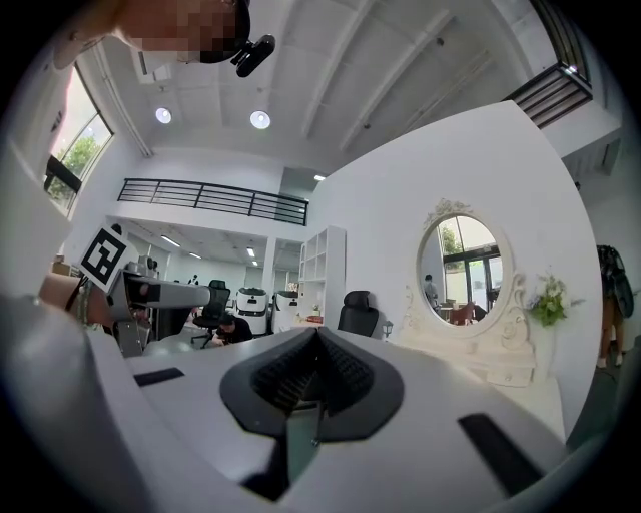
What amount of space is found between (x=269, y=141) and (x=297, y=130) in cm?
96.5

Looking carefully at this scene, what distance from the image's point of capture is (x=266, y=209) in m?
3.910

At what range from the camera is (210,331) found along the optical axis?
2.027m

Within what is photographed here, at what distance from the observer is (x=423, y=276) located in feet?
2.611

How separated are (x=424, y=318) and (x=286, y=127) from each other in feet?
17.842

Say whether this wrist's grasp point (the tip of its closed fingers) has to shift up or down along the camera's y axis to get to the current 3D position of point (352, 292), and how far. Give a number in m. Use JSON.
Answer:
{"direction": "down", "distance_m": 0.312}

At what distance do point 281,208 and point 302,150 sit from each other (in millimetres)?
2233

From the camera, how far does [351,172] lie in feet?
6.441

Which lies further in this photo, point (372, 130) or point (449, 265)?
point (372, 130)

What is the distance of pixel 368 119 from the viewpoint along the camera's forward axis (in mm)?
3344

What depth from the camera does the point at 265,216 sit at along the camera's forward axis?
3.850 meters

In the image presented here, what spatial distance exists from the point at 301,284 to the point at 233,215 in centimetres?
268.5

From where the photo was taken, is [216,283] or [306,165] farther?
[306,165]

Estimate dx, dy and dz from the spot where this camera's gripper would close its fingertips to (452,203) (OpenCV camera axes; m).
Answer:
(0.681, -0.311, 0.513)

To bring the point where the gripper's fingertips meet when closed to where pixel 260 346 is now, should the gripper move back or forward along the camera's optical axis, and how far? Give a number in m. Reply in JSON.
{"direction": "back", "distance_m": 0.036}

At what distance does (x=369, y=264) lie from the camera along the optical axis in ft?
4.454

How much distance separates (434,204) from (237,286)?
636.9 cm

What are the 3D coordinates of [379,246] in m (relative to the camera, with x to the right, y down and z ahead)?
(0.491, -0.058, 1.254)

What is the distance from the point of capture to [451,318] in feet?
1.946

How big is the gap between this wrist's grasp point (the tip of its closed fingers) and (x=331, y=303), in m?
1.559

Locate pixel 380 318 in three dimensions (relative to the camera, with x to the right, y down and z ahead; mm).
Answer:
(467, 519, 1120)

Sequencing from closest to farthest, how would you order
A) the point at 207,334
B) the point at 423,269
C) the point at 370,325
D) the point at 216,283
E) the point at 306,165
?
1. the point at 423,269
2. the point at 370,325
3. the point at 207,334
4. the point at 216,283
5. the point at 306,165

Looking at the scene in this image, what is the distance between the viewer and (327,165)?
4778mm

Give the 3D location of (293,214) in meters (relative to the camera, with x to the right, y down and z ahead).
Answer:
(-0.792, -1.097, 4.156)

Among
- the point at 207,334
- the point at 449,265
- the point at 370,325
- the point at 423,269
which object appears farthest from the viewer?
the point at 207,334

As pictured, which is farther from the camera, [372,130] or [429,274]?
[372,130]

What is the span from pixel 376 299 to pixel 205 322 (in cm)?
261.0
